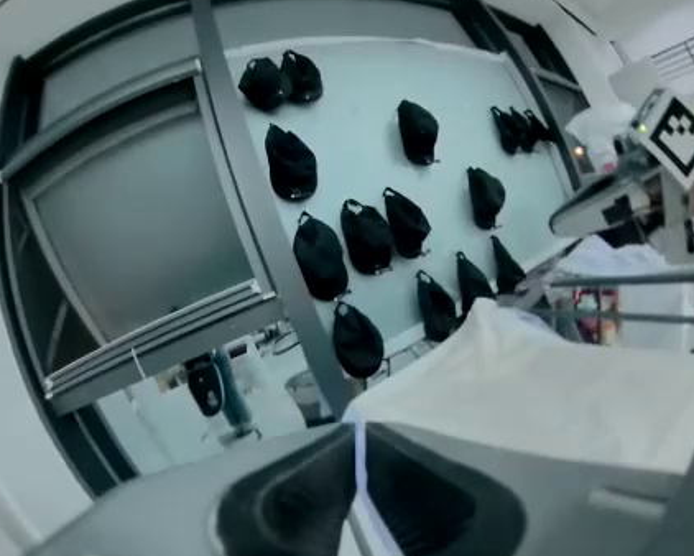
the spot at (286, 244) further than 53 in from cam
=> no
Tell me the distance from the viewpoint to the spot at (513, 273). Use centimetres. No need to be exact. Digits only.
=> 91
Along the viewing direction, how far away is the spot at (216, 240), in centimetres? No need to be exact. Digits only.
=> 79
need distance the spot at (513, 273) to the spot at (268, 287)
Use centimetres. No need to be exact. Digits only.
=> 93
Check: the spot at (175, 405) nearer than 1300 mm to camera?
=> yes
